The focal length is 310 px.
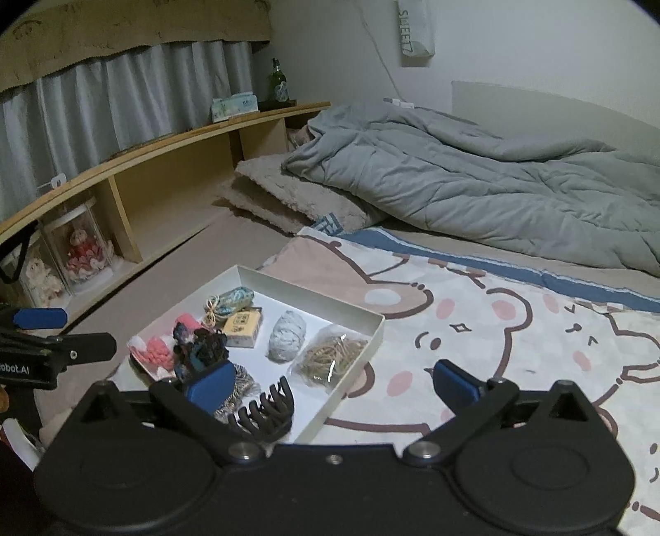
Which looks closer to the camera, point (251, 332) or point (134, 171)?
point (251, 332)

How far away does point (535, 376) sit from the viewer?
36.0 centimetres

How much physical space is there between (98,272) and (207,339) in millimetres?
529

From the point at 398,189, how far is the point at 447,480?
748 millimetres

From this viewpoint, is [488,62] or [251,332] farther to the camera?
[488,62]

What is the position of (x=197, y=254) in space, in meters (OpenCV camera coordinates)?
(-0.370, -0.087, 0.762)

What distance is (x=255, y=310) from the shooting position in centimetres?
50.2

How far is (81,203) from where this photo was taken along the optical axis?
22.25 inches

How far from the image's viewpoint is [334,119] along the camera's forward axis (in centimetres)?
91.0

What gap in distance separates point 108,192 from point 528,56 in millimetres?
1424

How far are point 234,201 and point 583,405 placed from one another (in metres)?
0.972

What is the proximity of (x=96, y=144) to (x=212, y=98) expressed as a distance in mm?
534

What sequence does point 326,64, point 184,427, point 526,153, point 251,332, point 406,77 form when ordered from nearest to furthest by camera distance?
point 184,427, point 251,332, point 526,153, point 406,77, point 326,64

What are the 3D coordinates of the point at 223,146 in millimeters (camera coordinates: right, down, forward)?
(-466, -582, 1122)

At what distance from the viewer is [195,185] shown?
1.052 meters

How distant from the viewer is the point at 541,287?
1.583ft

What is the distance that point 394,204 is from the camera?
2.452ft

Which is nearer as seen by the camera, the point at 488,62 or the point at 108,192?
the point at 108,192

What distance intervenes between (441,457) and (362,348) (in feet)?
1.215

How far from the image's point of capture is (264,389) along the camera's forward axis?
0.401m

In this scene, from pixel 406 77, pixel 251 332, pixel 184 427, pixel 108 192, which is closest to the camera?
pixel 184 427

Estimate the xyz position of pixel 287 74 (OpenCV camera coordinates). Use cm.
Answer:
(-23.8, -103.0, 122.1)

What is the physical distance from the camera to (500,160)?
0.832 m
